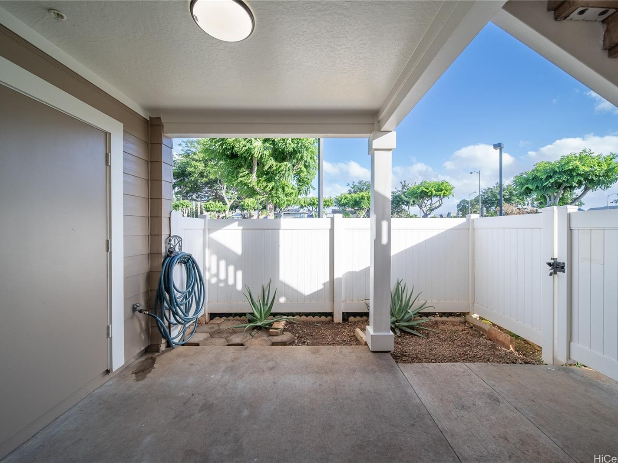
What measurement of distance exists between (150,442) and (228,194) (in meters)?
15.4

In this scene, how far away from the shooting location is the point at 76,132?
189 centimetres

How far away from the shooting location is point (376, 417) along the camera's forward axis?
5.57 ft

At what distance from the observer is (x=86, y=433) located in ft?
5.17

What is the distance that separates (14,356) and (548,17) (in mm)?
3523

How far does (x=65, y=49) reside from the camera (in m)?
1.73

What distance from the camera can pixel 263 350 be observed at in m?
2.74

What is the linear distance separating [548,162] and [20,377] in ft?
62.1

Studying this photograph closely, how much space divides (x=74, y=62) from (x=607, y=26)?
3.39 meters

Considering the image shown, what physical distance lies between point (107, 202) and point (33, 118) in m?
0.72

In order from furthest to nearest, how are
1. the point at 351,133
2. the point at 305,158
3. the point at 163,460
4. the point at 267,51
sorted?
the point at 305,158, the point at 351,133, the point at 267,51, the point at 163,460

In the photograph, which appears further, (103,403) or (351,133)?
(351,133)

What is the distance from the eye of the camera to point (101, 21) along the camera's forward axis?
1.46 meters

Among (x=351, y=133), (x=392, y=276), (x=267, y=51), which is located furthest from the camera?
(x=392, y=276)

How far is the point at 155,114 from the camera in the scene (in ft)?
8.91

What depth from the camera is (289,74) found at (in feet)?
6.46

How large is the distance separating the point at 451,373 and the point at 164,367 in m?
2.55

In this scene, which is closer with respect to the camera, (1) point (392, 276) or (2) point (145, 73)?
(2) point (145, 73)

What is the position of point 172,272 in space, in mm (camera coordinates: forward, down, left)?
(2654, 417, 1397)

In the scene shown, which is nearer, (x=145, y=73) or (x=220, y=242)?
(x=145, y=73)

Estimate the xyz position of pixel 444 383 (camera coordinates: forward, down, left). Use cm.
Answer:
(208, 122, -110)

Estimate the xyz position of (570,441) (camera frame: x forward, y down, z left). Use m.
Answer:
(1.46, 1.19, -1.49)

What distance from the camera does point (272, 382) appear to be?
2.13m
